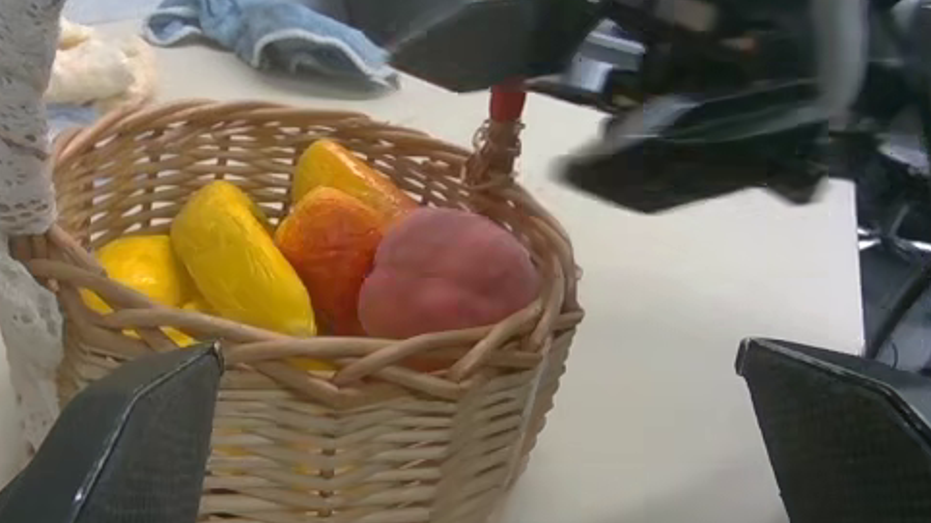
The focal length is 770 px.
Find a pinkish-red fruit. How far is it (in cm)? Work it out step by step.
Position in the image: (451, 275)
Opposite edges: (364, 280), (530, 255)
Span in pixels = √((530 - 364)² + (280 - 255)²) = 168 px
True span ≈ 6.0 cm
Depth = focal length · true span / span in pixels = 770 · 6.0 / 168 = 27.5 cm
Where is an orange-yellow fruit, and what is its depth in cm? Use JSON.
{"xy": [333, 247], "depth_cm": 29.5}
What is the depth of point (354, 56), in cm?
70.3
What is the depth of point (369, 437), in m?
0.200
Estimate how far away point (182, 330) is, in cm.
18.5
